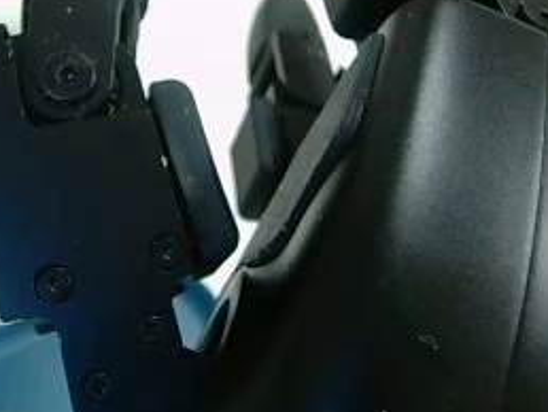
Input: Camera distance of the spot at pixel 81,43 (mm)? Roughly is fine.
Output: 76 millimeters
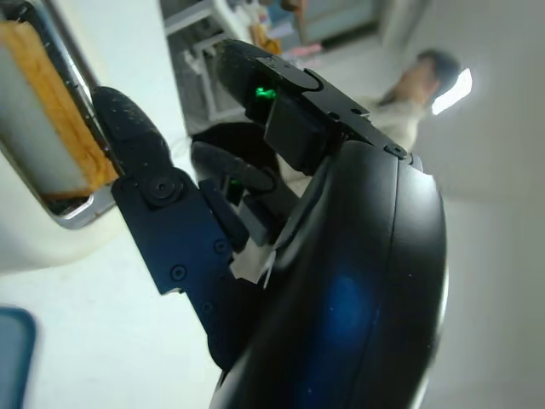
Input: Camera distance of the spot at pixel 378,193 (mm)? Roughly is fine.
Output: 66 millimeters
